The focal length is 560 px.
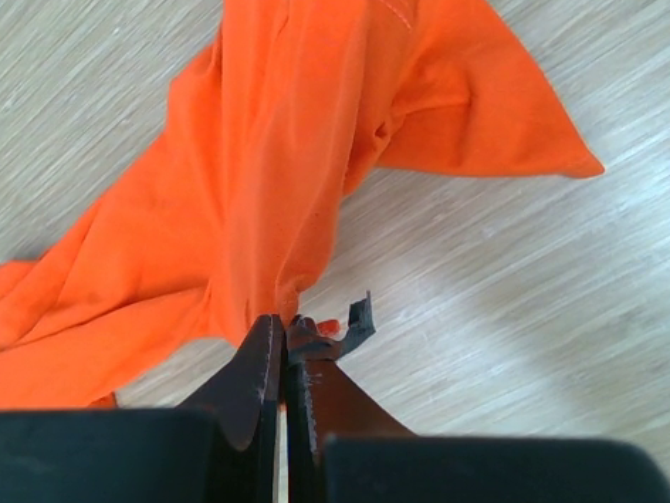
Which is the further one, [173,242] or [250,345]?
[173,242]

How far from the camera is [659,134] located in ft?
0.915

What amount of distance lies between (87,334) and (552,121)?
29.1cm

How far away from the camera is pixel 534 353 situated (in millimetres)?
308

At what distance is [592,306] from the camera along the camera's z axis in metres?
0.297

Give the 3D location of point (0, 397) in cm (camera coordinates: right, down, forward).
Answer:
(-22.7, 9.9, 35.8)

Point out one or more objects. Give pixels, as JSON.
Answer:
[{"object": "orange t-shirt", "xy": [308, 135]}]

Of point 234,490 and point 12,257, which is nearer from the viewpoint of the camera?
point 234,490

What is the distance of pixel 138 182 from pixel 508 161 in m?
0.212

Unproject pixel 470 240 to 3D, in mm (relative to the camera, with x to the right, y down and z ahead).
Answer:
(73, -6, 309)

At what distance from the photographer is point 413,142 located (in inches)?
11.53

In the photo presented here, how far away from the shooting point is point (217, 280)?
316 mm

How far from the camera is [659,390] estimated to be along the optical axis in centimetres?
29.4

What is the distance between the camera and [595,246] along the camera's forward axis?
0.961ft

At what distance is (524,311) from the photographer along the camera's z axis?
0.306 m

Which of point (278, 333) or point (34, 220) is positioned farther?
point (34, 220)

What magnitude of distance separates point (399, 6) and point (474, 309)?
0.530ft

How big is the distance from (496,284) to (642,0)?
15.2 centimetres
